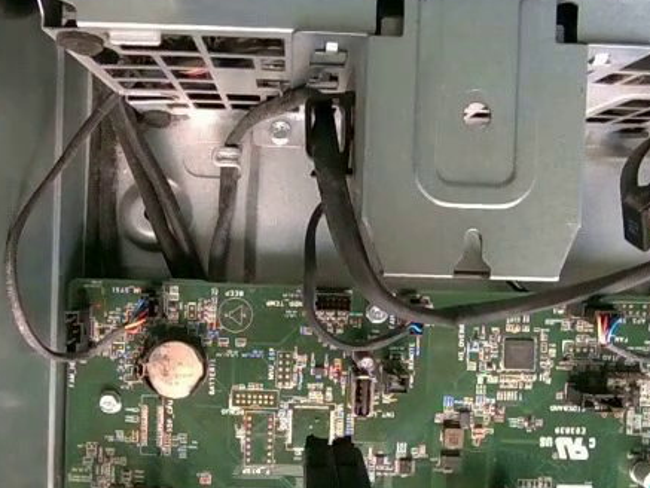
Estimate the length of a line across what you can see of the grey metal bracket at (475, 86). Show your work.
Actual span ≈ 4.9 cm
Edge pixels: (365, 83), (585, 89)
Span in the image = √((585 − 365)² + (89 − 83)²) = 220 px
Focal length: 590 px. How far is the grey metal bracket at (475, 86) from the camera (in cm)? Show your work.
Depth = focal length × actual span ÷ span in the image = 590 × 4.9 ÷ 220 = 13.1 cm
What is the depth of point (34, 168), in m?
0.186
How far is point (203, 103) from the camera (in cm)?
20.6
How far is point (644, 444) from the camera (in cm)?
21.4
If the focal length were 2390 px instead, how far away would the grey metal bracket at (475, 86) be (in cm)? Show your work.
Depth = focal length × actual span ÷ span in the image = 2390 × 4.9 ÷ 220 = 53.2 cm
